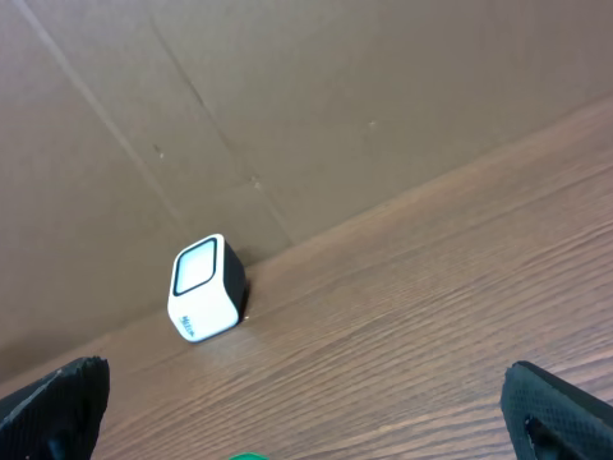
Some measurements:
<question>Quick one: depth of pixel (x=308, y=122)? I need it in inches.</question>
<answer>22.8in</answer>
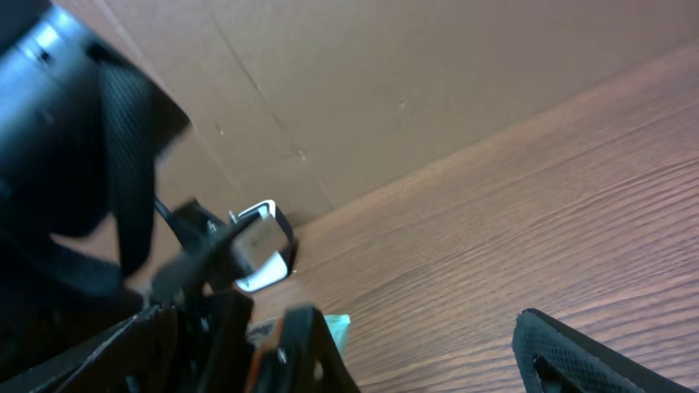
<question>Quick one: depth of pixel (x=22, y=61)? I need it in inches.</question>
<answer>4.0in</answer>
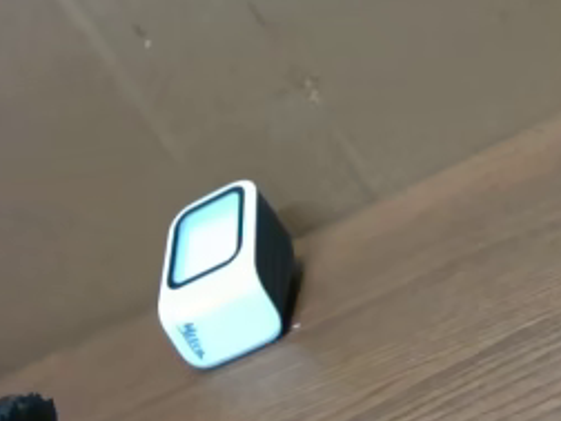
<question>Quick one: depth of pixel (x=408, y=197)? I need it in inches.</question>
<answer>24.6in</answer>
